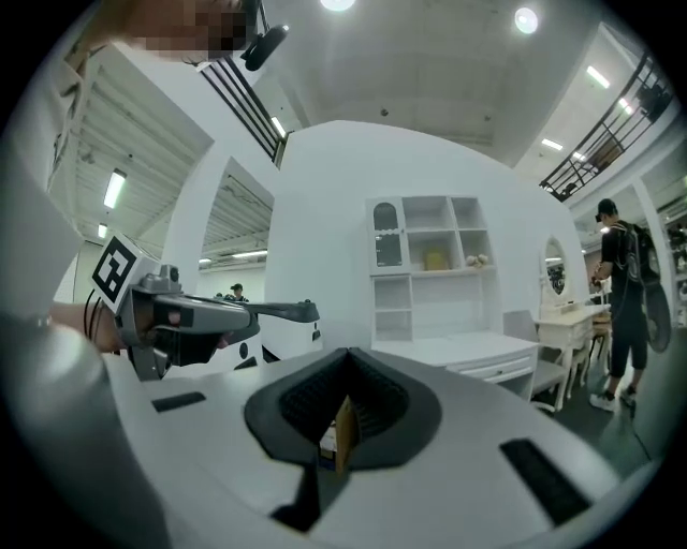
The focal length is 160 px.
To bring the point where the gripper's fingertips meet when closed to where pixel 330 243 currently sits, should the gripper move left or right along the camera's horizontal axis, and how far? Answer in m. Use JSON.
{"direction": "left", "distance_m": 0.145}

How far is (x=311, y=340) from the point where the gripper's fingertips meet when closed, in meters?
0.989

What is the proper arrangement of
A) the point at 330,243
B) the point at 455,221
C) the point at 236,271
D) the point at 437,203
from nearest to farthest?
the point at 455,221, the point at 437,203, the point at 330,243, the point at 236,271

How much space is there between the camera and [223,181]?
1468 millimetres

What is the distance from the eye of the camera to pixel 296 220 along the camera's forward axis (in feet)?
5.620

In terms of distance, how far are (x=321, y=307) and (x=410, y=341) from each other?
0.814 m

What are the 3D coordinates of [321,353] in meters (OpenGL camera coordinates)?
(-0.016, -0.053, -0.100)

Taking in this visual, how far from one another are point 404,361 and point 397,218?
1.239m

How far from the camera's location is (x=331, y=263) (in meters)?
1.517

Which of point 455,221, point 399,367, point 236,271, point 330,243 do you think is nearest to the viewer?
point 399,367

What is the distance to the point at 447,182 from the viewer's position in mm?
1371

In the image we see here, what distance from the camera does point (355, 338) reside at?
1340 mm

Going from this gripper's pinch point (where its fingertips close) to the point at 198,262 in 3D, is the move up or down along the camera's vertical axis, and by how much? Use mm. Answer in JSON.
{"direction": "up", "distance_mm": 129}

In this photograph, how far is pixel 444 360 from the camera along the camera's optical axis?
2.218 feet

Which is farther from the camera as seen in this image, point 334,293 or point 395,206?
point 334,293

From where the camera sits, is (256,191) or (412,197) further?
(256,191)

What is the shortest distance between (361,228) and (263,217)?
2.133 meters

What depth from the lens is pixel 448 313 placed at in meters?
1.191

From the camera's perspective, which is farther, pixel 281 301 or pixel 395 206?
pixel 281 301

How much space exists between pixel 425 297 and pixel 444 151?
1.688 meters

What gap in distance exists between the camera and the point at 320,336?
1.156m

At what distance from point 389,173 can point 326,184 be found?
2.290 ft

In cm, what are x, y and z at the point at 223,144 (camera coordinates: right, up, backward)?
(-107.6, 113.9, -100.0)

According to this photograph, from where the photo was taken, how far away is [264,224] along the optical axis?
299.6cm

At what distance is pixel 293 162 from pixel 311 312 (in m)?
2.058

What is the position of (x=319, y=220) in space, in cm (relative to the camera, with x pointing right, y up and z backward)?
(-27.5, 55.1, -163.5)

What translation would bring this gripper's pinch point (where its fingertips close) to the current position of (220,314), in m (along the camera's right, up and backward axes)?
(-0.115, 0.012, -0.026)
